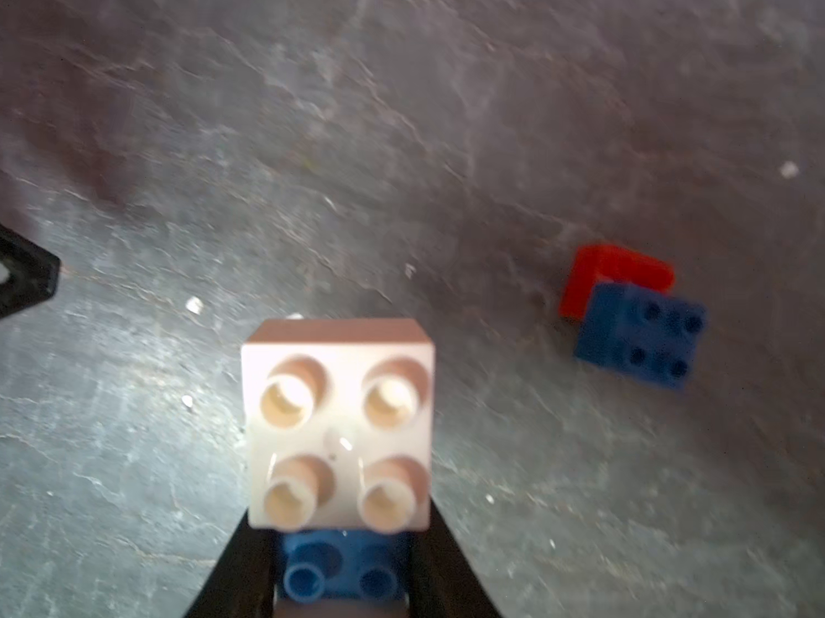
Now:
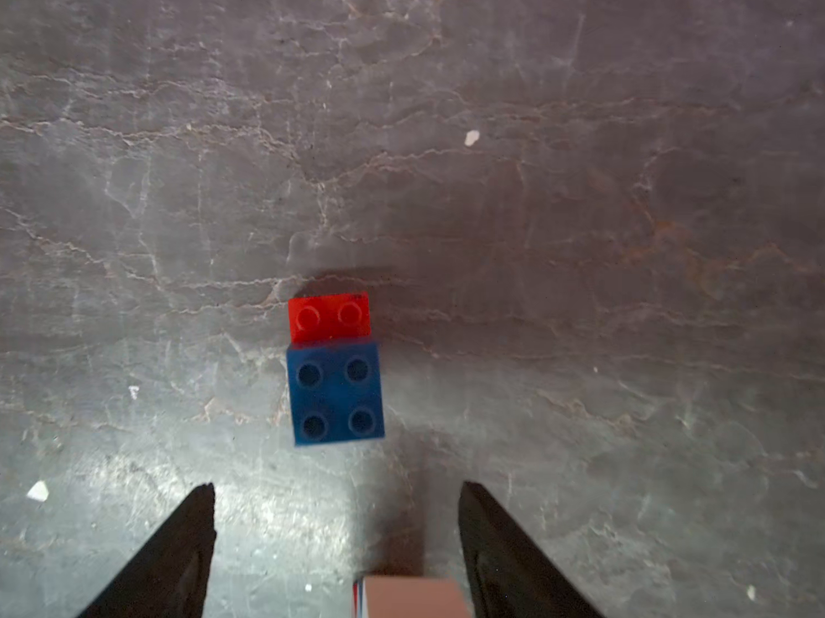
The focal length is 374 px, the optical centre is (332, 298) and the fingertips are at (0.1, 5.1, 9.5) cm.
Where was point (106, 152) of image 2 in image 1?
[467, 47]
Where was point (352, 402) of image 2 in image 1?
[679, 350]
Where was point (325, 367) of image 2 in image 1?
[666, 310]
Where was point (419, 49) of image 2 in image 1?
[778, 70]
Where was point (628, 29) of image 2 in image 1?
out of view
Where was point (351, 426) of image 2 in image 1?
[668, 370]
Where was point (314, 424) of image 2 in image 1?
[637, 355]
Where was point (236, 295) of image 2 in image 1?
[530, 223]
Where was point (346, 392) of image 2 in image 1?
[675, 340]
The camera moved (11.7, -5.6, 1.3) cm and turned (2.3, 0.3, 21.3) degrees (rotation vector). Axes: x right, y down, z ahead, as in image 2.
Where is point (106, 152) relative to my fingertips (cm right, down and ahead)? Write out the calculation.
In image 1: (467, 47)
Lens distortion: small
With the camera's turn undone = (467, 47) rotated by (-2.3, -0.3, -21.3) degrees = (366, 38)
Shift in x = 366 - 106 = 260 px
Pixels from centre = 366 - 332 = 34 px
Depth = (focal length × move right - pixels from centre × move ahead) / shift = (374 × 11.7 - 34 × 1.3) / 260 = (4375.8 - 44.2) / 260 = 4331.6 / 260 = 16.7 cm
Right of the camera ≈ -10.1 cm
Down from the camera ≈ -6.1 cm
From the fingertips = (right, down, depth) - fingertips = (-10.1, -6.1, 16.7) - (0.1, 5.1, 9.5) = (-10.2, -11.2, 7.2) cm
Between the fingers? no
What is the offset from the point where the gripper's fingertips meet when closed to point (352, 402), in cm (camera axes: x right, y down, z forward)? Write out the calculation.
In image 1: (679, 350)
Lens distortion: small
With the camera's turn undone = (679, 350) rotated by (-2.3, -0.3, -21.3) degrees = (673, 236)
Shift in x = 673 - 352 = 321 px
Pixels from centre = 673 - 332 = 341 px
Depth = (focal length × move right - pixels from centre × move ahead) / shift = (374 × 11.7 - 341 × 1.3) / 321 = (4375.8 - 443.3) / 321 = 3932.5 / 321 = 12.3 cm
Right of the camera ≈ 0.7 cm
Down from the camera ≈ 3.2 cm
From the fingertips = (right, down, depth) - fingertips = (0.7, 3.2, 12.3) - (0.1, 5.1, 9.5) = (0.6, -1.9, 2.8) cm
Between the fingers? no
